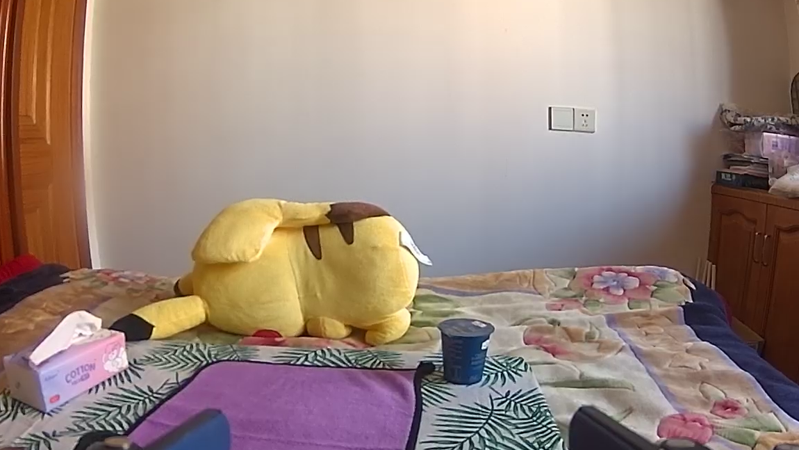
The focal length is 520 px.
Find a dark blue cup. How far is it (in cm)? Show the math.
Pixel: (463, 335)
Opposite edges: (466, 318), (466, 384)
Size in pixels = 384 - 318 = 66 px
True size ≈ 8.0 cm
Depth = focal length × true size / size in pixels = 520 × 8.0 / 66 = 63.0 cm
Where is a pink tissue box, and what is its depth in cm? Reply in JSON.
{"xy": [80, 367], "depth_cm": 53.7}
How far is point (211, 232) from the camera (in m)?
0.786
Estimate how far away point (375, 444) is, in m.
0.476
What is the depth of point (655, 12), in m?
1.542
